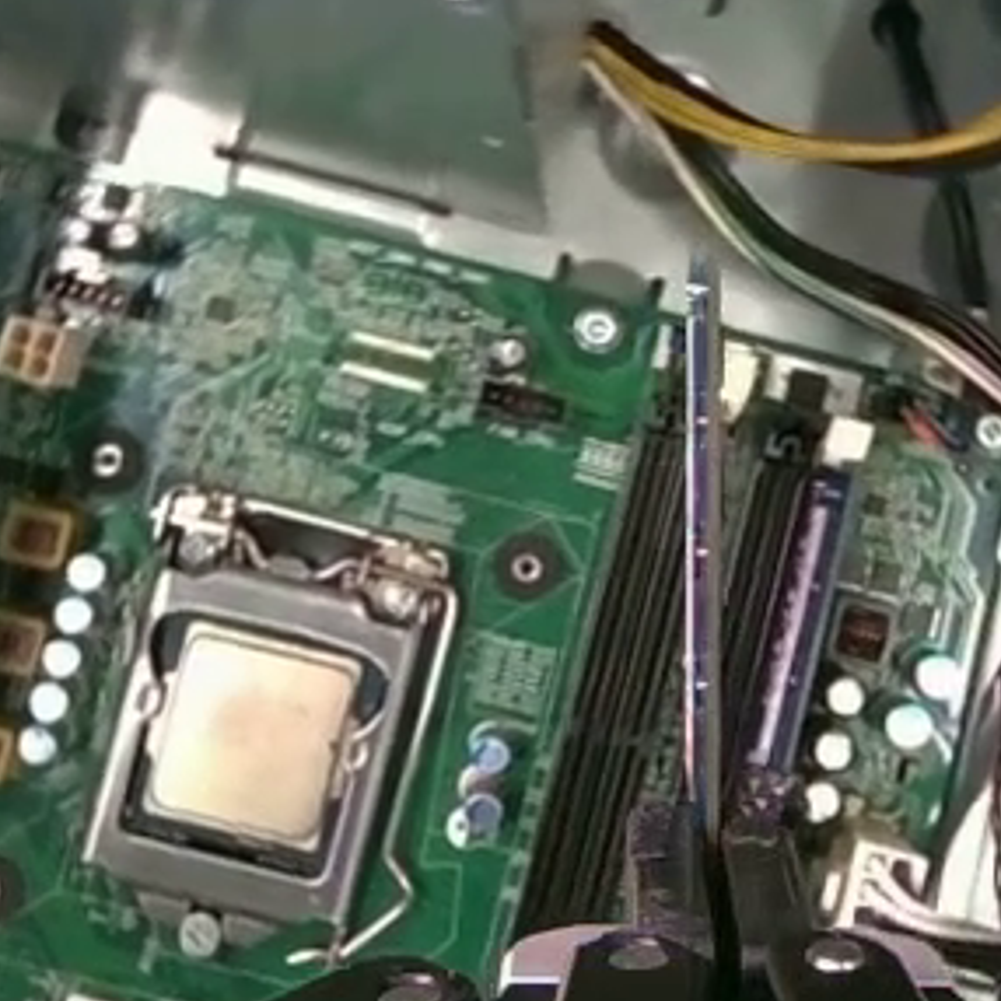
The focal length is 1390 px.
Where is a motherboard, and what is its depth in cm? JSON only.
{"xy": [106, 596], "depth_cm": 23.7}
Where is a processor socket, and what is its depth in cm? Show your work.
Pixel: (285, 680)
Endpoints: (231, 931), (335, 527)
Size in the image = sqrt((335 - 231)^2 + (931 - 527)^2) = 417 px
Physical size ≈ 6.9 cm
Depth = focal length * physical size / size in the image = 1390 * 6.9 / 417 = 23.0 cm
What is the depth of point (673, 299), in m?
0.26
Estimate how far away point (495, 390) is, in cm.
24.0
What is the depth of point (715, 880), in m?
0.13
